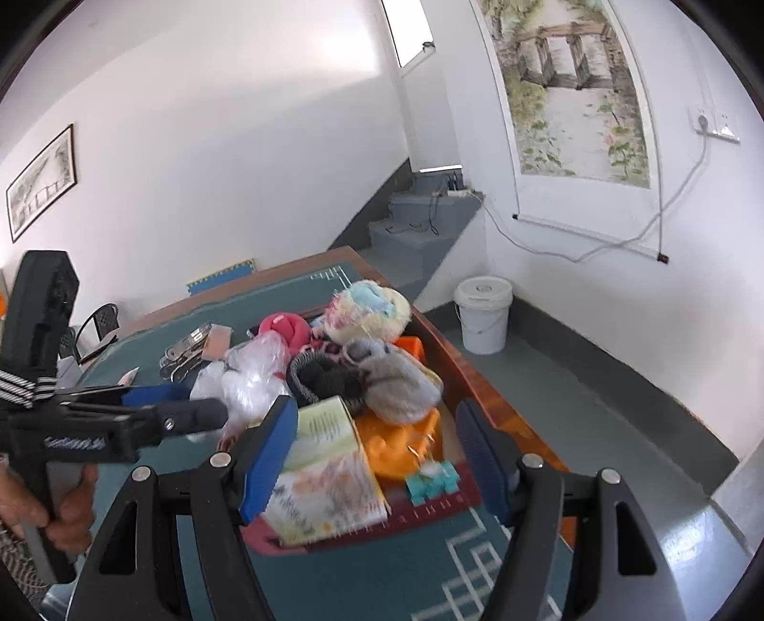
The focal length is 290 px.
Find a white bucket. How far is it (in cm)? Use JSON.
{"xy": [482, 315], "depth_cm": 136.4}
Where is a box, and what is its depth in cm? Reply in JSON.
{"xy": [325, 468], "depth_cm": 9.6}
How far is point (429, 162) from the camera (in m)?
1.888
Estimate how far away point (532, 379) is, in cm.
121.5
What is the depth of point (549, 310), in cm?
120.0
